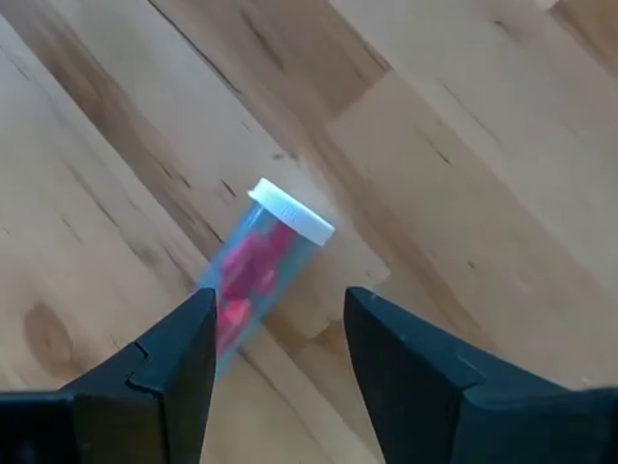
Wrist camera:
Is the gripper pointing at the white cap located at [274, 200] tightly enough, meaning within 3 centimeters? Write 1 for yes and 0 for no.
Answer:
1
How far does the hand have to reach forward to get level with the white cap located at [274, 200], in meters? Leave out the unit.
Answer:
0.031
